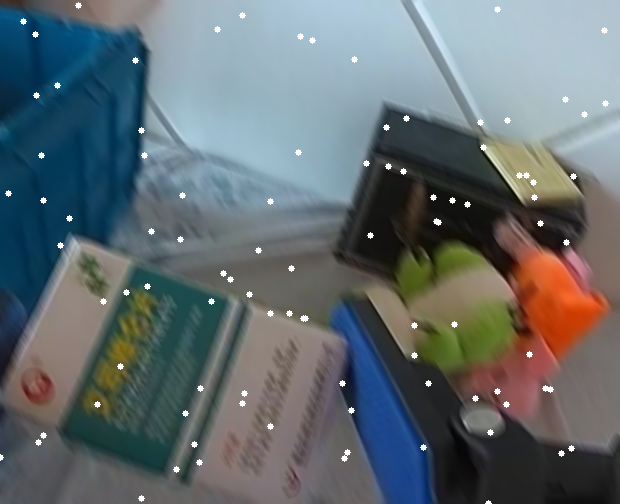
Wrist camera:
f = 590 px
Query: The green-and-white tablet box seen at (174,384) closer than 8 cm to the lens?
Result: no
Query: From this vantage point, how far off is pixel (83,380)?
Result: approximately 9.3 cm
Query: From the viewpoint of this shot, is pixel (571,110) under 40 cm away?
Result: no
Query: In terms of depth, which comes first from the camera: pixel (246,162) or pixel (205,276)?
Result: pixel (205,276)
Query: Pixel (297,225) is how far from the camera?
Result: approximately 81.5 cm
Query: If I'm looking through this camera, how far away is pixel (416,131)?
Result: approximately 71.0 cm
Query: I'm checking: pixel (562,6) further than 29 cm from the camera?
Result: yes
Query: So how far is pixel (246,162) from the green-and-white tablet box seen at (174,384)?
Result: approximately 80.9 cm
